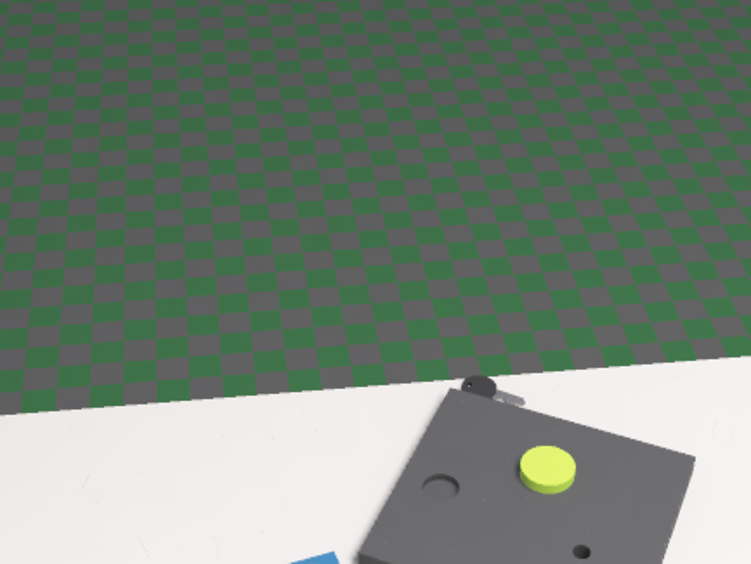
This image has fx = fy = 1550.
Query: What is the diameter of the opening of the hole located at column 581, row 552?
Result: 1.2 cm
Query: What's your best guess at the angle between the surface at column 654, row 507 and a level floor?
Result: 0°
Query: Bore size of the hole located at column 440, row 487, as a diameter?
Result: 2.5 cm
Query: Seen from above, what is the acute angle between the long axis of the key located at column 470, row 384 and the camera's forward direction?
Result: 84°
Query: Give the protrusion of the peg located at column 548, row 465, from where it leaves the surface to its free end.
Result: 0.8 cm
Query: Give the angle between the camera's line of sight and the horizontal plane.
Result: 38°
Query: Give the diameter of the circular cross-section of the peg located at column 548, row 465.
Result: 3.7 cm
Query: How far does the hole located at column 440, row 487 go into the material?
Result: 0.5 cm
